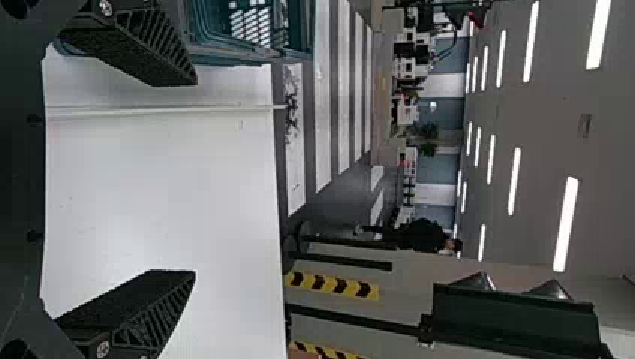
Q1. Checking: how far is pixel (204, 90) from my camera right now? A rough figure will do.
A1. 0.5 m

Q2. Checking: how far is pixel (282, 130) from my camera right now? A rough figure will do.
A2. 2.6 m

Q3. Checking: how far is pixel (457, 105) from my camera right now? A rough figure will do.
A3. 13.1 m

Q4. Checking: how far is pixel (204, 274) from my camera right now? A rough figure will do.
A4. 0.6 m

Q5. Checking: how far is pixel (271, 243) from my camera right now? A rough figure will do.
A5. 0.8 m

